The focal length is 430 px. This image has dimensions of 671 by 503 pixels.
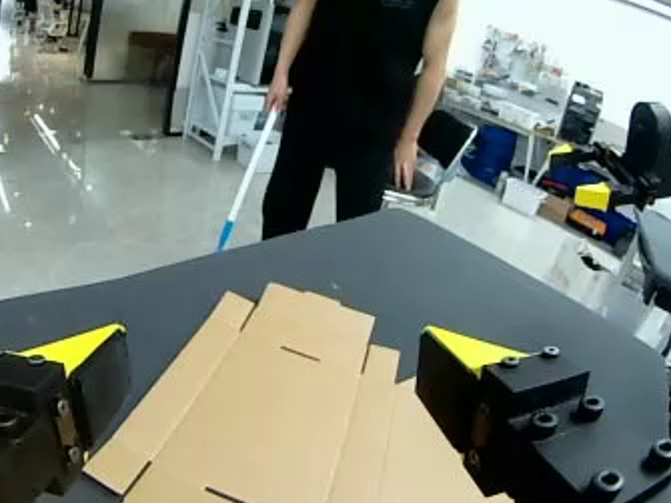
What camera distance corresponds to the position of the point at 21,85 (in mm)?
3361

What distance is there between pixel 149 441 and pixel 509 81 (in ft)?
16.526

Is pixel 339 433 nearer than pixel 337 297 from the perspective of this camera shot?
Yes

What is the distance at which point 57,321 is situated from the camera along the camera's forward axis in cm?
36.2

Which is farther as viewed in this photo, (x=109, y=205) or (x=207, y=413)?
(x=109, y=205)

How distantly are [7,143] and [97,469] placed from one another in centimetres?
301.3

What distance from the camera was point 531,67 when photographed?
413.0 centimetres

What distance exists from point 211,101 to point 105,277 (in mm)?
1875

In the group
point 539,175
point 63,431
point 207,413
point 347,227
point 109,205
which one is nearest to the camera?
point 63,431

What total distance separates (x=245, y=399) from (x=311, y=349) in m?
0.103

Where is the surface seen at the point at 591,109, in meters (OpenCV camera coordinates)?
(2.638, -1.281, 3.528)

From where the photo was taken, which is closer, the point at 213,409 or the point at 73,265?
the point at 213,409

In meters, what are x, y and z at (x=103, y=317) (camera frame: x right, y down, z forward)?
(-0.239, 0.077, 0.394)

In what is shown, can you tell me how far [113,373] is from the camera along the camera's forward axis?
0.095m

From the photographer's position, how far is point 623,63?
3.450 meters

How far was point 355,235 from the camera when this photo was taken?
0.732 metres

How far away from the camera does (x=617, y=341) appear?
0.620 meters

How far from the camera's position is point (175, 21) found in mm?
3086

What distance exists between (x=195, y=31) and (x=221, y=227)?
185.4cm

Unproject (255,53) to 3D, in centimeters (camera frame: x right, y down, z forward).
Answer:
(-56.3, -143.7, 279.4)

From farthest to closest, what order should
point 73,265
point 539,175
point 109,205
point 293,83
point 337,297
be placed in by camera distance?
point 539,175, point 109,205, point 73,265, point 293,83, point 337,297

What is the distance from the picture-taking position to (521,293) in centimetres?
69.8

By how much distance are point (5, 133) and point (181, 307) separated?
309.4 centimetres
